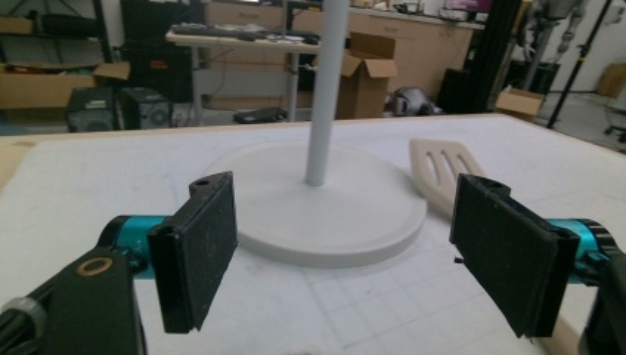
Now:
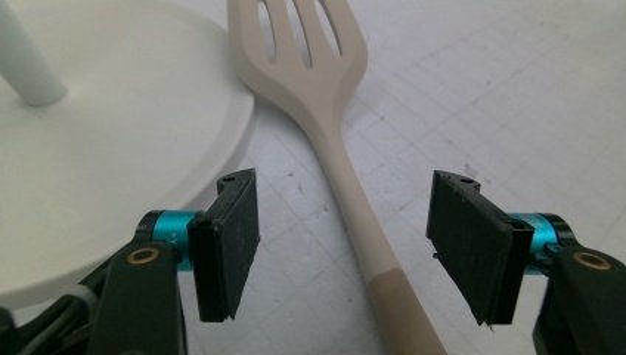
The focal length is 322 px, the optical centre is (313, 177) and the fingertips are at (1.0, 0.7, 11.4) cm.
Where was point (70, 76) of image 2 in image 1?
[327, 174]
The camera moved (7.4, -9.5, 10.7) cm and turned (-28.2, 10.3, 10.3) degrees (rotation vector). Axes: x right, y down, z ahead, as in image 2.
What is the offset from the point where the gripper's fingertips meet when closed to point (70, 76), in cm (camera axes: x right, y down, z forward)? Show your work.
Same point in image 1: (327, 174)
Lens distortion: small
Without the rotation = (327, 174) rotated by (28.2, -10.3, -10.3) degrees = (249, 3)
Shift in x = 249 - 70 = 179 px
Pixels from centre = 249 - 313 = -64 px
Depth = (focal length * move right - pixels from centre * move ahead) / shift = (322 * 7.4 - (-64) * 10.7) / 179 = (2382.8 - (-684.8)) / 179 = 3067.6 / 179 = 17.1 cm
Right of the camera: about -13.1 cm
Down from the camera: about -5.4 cm
From the fingertips = (right, down, depth) - fingertips = (-13.1, -5.4, 17.1) - (1.0, 0.7, 11.4) = (-14.1, -6.1, 5.7) cm
Is that point where the fingertips would close? no
